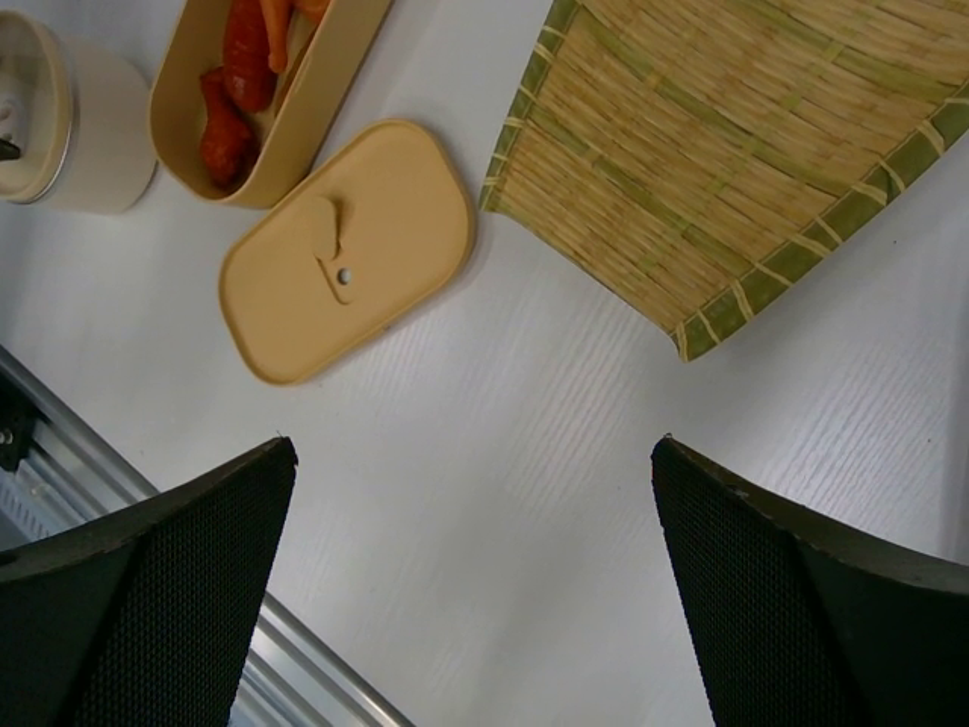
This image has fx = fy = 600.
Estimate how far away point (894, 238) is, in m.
0.24
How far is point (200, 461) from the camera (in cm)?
43.0
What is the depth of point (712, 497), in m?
0.12
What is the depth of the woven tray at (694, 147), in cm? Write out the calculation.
Actual span ≈ 17.1 cm
Edge pixels: (486, 180), (915, 180)
Span in the image = 915 - 486 = 429 px
Distance from the camera = focal length · actual span / span in the image = 600 · 17.1 / 429 = 23.9 cm
